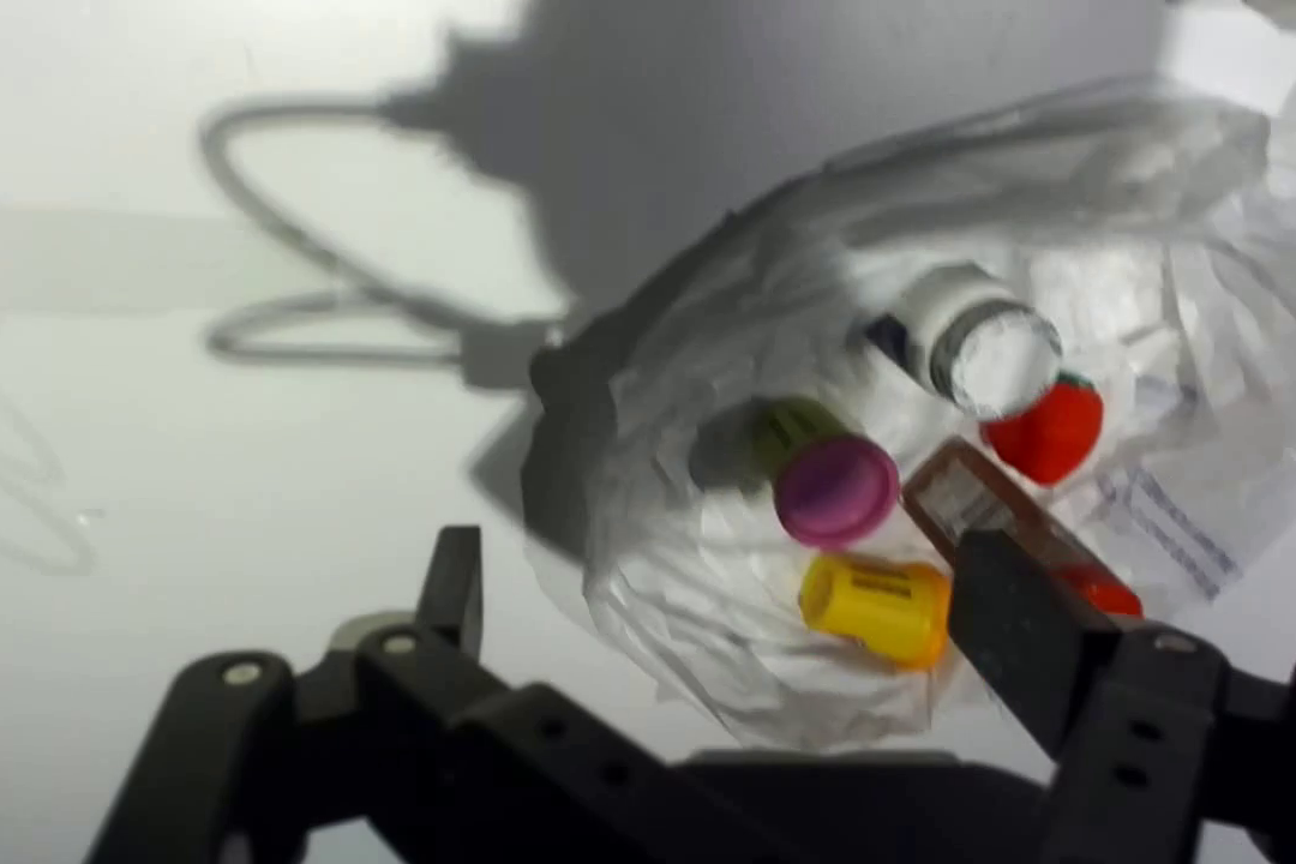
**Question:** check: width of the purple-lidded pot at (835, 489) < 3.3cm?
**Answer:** No

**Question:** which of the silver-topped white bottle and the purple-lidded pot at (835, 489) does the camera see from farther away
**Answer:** The purple-lidded pot

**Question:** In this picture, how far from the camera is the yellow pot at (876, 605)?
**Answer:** 40.8cm

